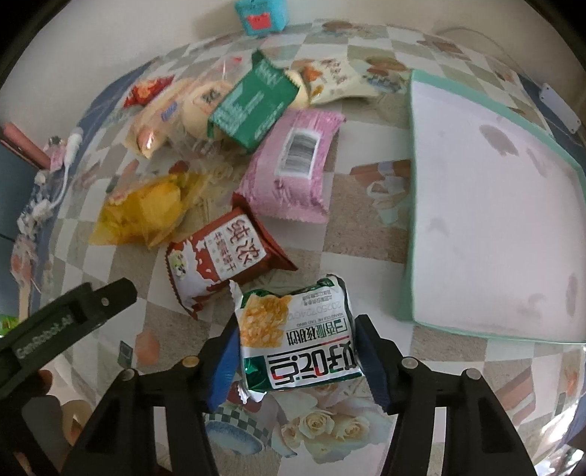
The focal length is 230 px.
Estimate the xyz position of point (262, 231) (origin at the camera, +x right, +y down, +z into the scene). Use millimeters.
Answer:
(-18, -4, 132)

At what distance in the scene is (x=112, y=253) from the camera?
0.598ft

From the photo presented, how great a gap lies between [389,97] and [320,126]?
0.115 metres

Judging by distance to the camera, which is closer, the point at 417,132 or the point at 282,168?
the point at 282,168

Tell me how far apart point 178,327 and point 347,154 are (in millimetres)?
187

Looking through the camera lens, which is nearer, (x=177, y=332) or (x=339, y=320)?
(x=339, y=320)

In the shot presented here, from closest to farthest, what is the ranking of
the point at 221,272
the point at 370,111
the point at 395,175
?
the point at 221,272 < the point at 395,175 < the point at 370,111

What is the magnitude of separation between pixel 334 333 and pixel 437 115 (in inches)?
8.74

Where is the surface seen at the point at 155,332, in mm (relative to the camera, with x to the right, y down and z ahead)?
(-110, 72, 148)

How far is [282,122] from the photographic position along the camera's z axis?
0.487ft

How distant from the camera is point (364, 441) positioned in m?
0.099

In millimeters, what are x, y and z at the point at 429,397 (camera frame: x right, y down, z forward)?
(42, 48, 48)

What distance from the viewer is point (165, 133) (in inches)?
6.16

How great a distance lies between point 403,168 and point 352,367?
0.485 ft

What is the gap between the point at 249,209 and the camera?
0.136 metres

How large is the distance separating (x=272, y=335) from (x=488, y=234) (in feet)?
0.563

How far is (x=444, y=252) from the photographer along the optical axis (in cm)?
13.3

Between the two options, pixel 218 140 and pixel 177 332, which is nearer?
pixel 177 332

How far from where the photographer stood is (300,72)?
19.9 cm

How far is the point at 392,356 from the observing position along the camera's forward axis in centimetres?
7.2

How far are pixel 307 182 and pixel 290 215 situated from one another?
0.022 meters

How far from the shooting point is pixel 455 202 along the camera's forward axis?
142 millimetres

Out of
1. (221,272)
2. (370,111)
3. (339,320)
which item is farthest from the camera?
(370,111)
